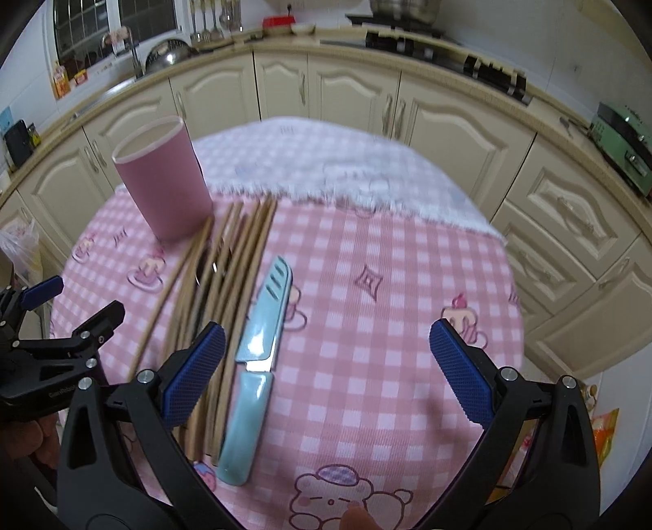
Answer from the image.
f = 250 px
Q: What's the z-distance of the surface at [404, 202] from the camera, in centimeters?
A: 26.3
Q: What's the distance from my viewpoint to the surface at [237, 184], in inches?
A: 11.1
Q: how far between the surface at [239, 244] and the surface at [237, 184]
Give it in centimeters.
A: 9.6
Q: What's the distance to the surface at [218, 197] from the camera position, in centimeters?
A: 27.4
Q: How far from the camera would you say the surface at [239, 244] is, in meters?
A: 0.227
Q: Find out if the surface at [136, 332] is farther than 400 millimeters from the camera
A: No
